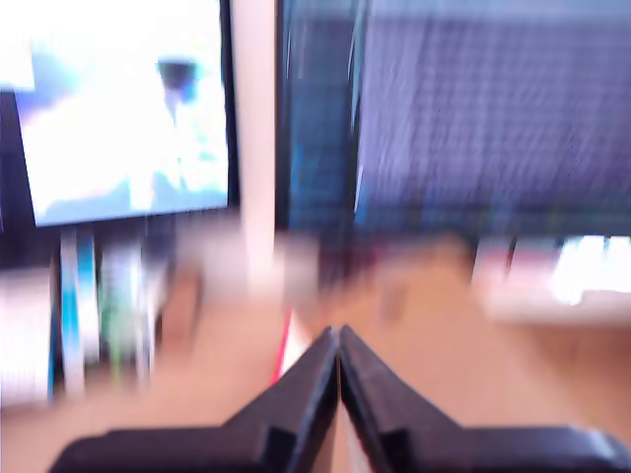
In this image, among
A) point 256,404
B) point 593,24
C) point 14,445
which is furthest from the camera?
point 593,24

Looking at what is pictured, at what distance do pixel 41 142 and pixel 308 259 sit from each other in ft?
1.204

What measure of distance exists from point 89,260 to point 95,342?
0.284 ft

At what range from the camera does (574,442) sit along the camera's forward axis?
54 millimetres

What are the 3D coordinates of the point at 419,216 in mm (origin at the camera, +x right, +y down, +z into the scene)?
(114, -36, 545)

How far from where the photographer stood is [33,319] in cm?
43.4

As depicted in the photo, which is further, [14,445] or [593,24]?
[593,24]

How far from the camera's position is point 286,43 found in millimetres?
485

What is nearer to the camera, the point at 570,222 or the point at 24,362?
the point at 24,362

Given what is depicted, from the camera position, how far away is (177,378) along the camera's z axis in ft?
1.487

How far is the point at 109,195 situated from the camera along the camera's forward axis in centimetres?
50.5

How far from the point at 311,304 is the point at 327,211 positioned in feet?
0.386

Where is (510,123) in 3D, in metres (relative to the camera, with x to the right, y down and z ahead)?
(0.208, -0.139, 0.507)

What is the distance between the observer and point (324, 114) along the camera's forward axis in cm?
50.3

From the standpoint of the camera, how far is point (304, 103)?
1.636 feet

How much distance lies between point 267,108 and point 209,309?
27.5 centimetres

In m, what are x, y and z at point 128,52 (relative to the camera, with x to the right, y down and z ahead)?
(-0.204, -0.200, 0.463)

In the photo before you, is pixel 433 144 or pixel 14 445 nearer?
pixel 14 445

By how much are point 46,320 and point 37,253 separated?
91mm

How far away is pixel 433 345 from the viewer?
380mm

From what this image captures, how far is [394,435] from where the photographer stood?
66 millimetres

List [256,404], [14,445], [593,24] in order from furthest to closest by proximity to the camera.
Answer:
1. [593,24]
2. [14,445]
3. [256,404]

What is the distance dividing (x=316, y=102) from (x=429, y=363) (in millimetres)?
305
